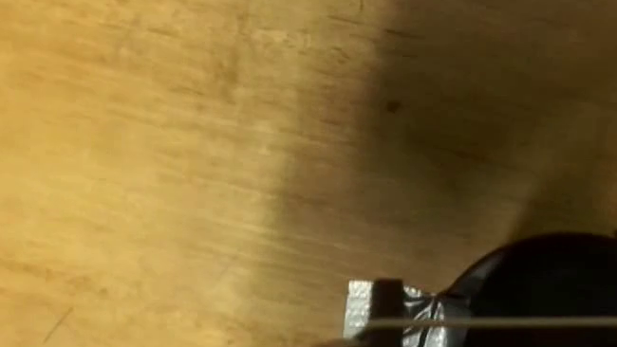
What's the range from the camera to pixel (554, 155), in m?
0.232m
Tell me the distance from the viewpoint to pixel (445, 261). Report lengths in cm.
24.6cm
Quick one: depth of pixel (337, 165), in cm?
24.3cm
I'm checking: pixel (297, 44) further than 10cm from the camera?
yep
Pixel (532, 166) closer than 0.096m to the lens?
nope
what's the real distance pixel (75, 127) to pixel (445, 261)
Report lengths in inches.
5.4in
